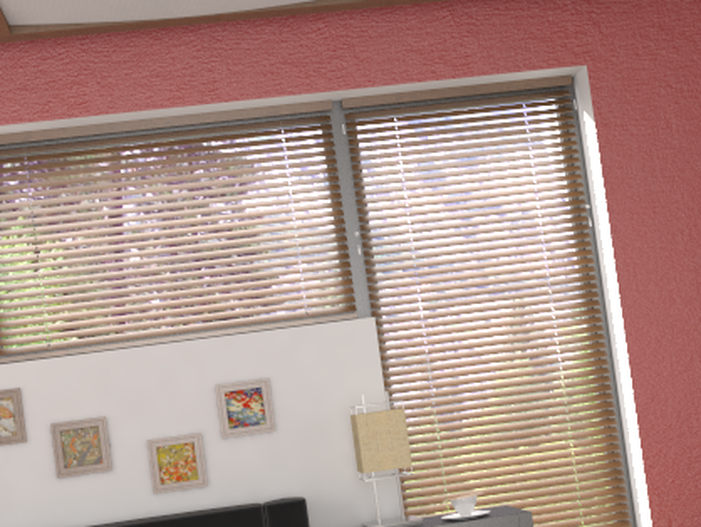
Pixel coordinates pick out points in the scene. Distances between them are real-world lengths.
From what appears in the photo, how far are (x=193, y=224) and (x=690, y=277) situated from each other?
2.00 m

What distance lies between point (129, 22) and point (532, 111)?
1700 mm

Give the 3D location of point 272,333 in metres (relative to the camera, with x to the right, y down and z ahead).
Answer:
(-0.29, 0.26, 5.62)

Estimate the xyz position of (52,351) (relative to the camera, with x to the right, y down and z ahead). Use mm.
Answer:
(-1158, 344, 5821)

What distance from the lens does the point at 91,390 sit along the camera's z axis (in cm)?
552

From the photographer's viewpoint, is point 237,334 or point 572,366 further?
point 572,366

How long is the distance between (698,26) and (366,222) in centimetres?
157

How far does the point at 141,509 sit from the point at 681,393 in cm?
217

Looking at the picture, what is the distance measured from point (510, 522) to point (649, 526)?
902 mm

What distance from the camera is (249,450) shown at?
5.56 m

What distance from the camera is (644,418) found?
586cm

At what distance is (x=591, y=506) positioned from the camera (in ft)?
19.6

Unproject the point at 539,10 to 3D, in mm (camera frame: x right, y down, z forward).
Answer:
(756, -1008, 5978)

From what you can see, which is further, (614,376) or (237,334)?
(614,376)

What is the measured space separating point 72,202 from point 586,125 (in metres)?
2.09

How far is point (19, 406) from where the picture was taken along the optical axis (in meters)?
5.48

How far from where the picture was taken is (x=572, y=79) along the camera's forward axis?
6.18 m

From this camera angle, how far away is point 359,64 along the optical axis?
19.3 ft

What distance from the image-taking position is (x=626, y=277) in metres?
5.91

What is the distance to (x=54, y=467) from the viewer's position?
548cm
